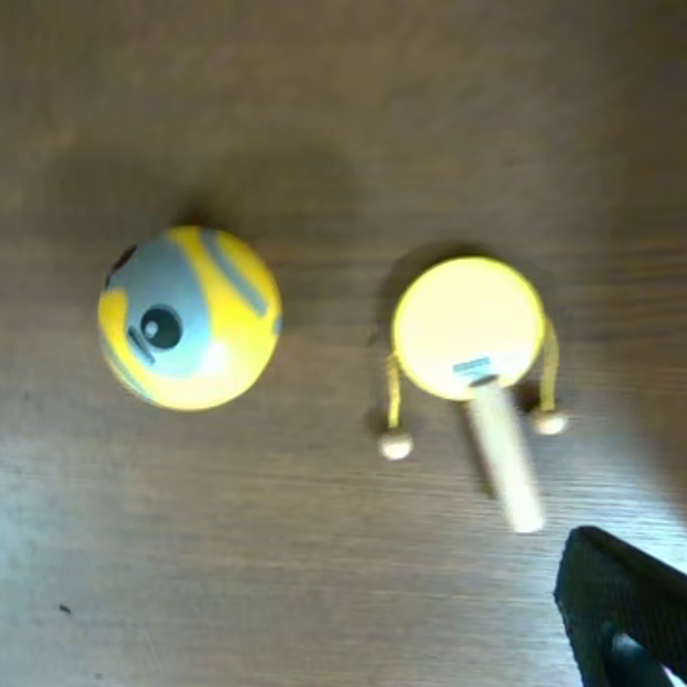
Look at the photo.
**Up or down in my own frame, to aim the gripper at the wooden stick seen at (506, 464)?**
down

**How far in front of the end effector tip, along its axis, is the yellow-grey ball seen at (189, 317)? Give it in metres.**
approx. 0.092 metres

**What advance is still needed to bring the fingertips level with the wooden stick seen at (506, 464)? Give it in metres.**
approx. 0.112 metres

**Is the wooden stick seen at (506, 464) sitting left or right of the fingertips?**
right

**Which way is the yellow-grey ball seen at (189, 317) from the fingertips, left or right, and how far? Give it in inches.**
0.9 inches left

